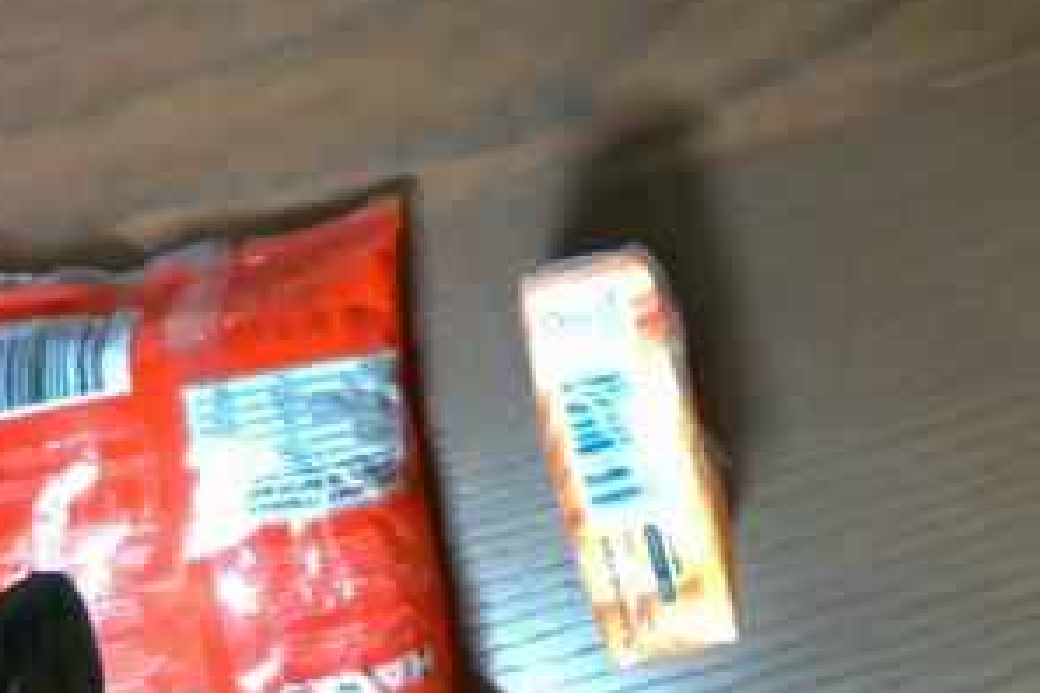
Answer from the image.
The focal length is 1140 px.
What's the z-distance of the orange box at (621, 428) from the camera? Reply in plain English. The orange box at (621, 428) sits about 8.2 inches away.
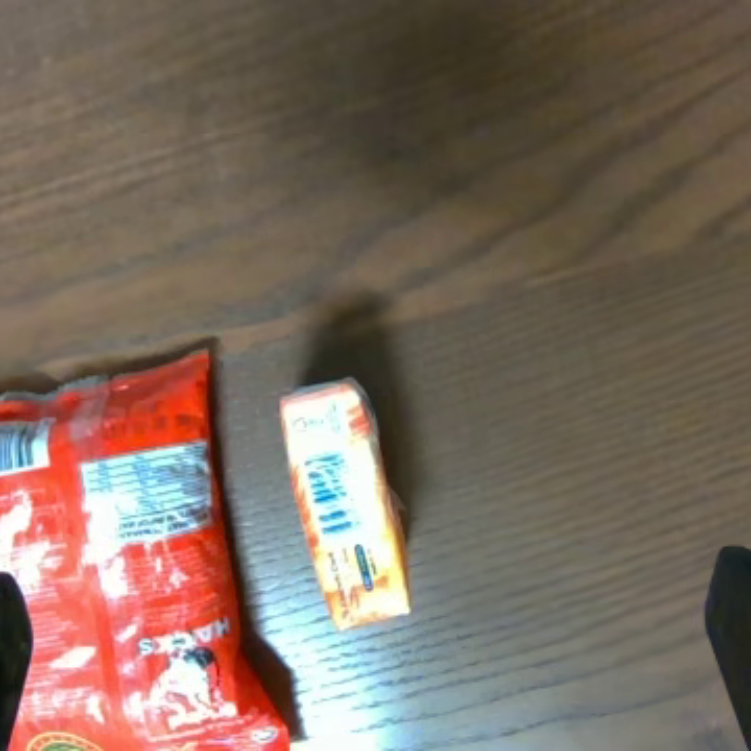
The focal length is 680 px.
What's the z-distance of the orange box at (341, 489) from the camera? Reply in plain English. The orange box at (341, 489) sits about 8.2 inches away.
